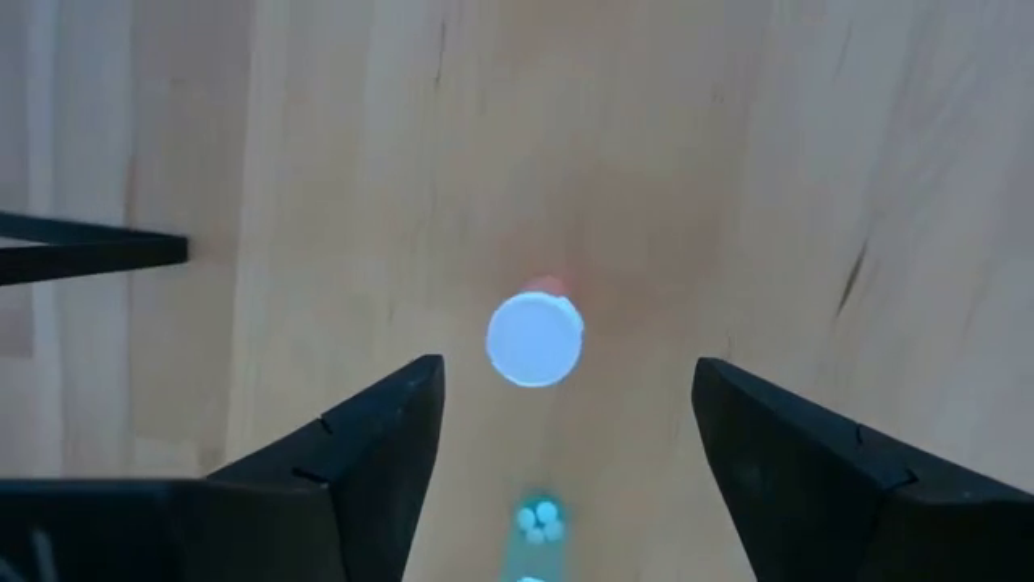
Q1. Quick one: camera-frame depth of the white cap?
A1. 14.3 cm.

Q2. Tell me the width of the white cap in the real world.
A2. 2.8 cm.

